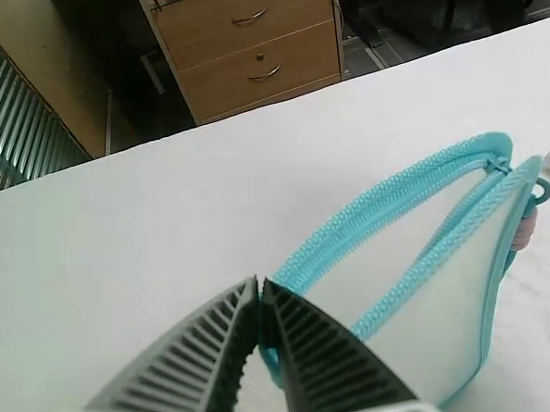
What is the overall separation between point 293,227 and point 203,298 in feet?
0.42

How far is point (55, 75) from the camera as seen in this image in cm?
152.3

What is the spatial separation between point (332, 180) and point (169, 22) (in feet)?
3.88

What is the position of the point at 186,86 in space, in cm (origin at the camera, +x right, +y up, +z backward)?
(-34.6, 46.8, -164.7)

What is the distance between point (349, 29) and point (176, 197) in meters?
2.44

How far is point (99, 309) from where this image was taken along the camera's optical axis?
47.8 centimetres

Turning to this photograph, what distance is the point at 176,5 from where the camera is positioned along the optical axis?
1.41 metres

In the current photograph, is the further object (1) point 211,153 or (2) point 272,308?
(1) point 211,153

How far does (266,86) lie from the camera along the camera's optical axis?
1.72m

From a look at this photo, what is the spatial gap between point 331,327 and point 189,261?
0.40 meters

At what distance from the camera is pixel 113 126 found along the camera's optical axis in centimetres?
200.3

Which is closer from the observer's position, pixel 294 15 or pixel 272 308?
pixel 272 308

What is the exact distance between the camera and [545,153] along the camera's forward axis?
46.4cm

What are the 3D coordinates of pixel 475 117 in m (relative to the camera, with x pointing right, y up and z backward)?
(0.254, 0.112, -0.527)

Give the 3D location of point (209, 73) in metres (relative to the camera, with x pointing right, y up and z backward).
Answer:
(-0.253, 0.513, -1.625)

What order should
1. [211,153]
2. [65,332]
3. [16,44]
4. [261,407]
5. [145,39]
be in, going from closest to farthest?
[261,407], [65,332], [211,153], [16,44], [145,39]

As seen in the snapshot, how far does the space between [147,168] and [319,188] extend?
26.9 cm

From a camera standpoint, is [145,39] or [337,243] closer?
[337,243]

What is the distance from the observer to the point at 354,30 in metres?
2.64

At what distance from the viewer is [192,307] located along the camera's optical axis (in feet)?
1.47

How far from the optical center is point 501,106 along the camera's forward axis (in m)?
0.53

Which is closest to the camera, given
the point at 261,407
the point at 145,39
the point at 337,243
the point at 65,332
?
the point at 337,243

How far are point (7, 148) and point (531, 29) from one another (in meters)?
1.21
